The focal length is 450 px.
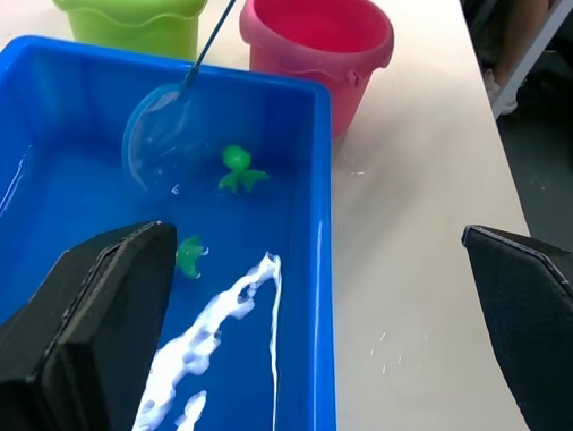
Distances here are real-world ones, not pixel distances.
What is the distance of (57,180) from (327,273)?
7.55 inches

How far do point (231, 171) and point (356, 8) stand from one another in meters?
0.177

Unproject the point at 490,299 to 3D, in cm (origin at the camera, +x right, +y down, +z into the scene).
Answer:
(4.1, 1.7, 8.7)

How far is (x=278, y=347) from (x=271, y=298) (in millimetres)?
29

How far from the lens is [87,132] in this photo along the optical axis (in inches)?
11.98

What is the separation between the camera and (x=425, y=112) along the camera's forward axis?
435mm

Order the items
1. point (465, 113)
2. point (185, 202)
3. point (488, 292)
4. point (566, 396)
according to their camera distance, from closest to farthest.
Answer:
point (566, 396) < point (488, 292) < point (185, 202) < point (465, 113)

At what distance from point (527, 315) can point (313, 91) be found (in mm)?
222

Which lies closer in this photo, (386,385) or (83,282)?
(83,282)

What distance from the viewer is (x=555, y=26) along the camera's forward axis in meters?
0.997

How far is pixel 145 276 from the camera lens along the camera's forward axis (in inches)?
3.11

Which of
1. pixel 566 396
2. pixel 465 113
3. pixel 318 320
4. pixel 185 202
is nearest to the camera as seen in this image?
pixel 566 396

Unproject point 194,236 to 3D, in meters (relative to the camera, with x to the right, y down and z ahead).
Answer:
(-0.055, 0.013, 0.268)

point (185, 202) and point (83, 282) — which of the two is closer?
point (83, 282)

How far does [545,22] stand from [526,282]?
1184 mm

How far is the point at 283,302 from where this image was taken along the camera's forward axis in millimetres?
248

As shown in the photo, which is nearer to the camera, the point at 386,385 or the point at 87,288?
the point at 87,288

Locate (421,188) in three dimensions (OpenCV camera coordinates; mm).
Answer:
(112, -22, 362)

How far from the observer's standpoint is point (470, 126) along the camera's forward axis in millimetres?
428

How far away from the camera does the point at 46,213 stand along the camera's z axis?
0.879ft

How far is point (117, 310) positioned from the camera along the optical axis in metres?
0.066

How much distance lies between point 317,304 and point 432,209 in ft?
0.650

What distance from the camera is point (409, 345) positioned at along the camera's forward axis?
0.864ft
